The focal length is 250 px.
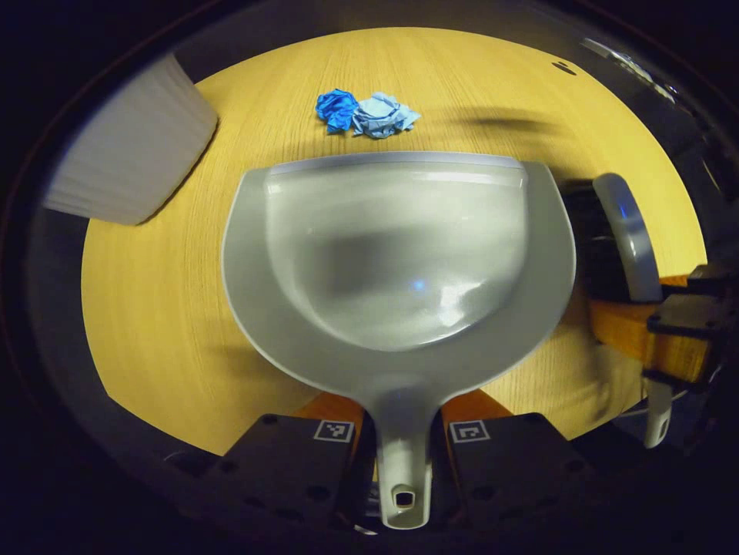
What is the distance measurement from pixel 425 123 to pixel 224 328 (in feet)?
1.003

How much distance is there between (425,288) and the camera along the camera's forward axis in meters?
0.154

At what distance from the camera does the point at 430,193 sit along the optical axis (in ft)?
0.497

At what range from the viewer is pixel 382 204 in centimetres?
15.6

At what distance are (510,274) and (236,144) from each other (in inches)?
12.32

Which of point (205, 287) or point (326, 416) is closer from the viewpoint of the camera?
point (326, 416)

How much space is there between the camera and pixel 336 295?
16.1cm

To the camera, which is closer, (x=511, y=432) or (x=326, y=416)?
(x=511, y=432)

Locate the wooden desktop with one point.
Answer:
(162, 309)

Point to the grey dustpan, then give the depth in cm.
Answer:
(400, 254), 15.8 cm

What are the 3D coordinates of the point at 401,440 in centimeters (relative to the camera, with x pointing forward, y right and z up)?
(8.9, 1.2, -8.4)

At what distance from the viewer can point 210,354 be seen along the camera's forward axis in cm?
20.9

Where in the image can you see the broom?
(623, 231)

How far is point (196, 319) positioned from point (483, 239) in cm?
27.9

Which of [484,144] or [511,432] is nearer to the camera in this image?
[511,432]

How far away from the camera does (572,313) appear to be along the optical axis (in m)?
0.182

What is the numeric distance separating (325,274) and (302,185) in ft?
0.238

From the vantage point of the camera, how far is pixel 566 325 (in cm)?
18.2

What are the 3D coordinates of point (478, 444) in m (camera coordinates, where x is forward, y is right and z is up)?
(0.058, 0.034, -0.063)

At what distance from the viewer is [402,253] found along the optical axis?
15.8cm
